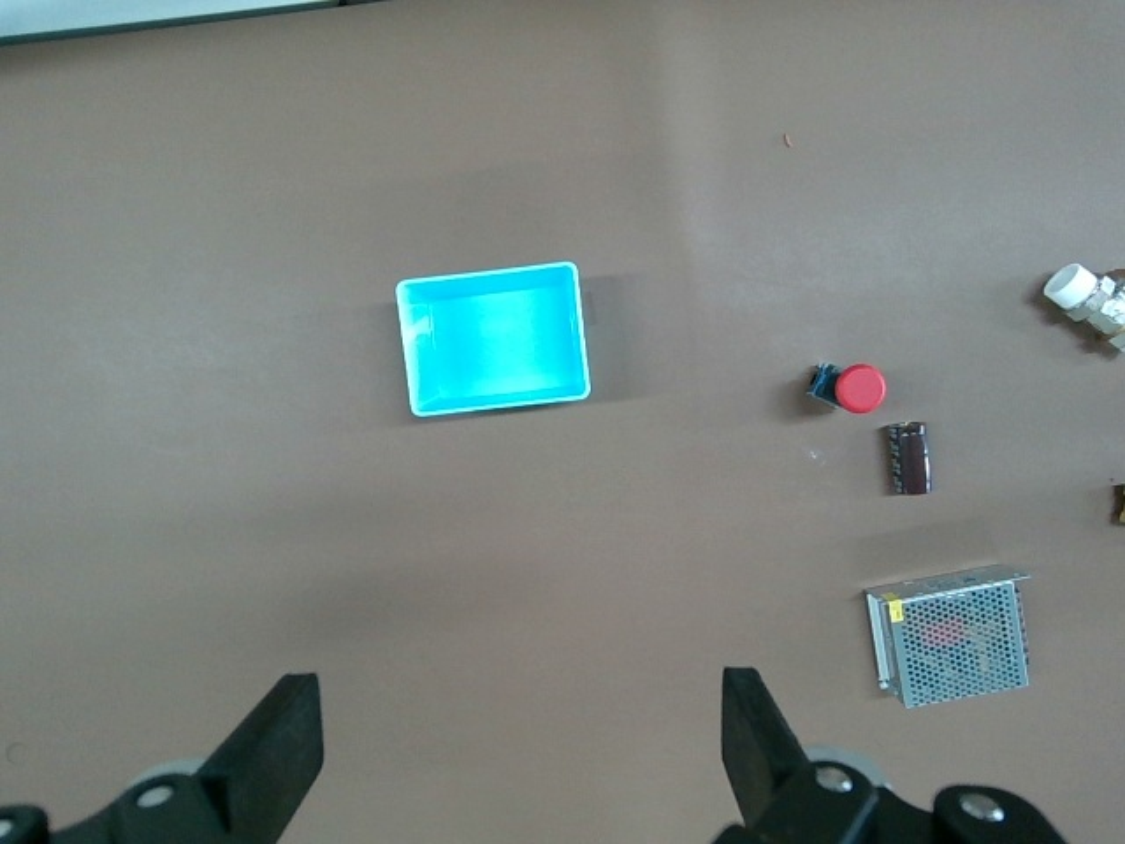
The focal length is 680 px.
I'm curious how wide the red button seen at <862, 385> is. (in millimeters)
38 millimeters.

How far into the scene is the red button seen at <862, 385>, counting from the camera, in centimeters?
52.4 centimeters.

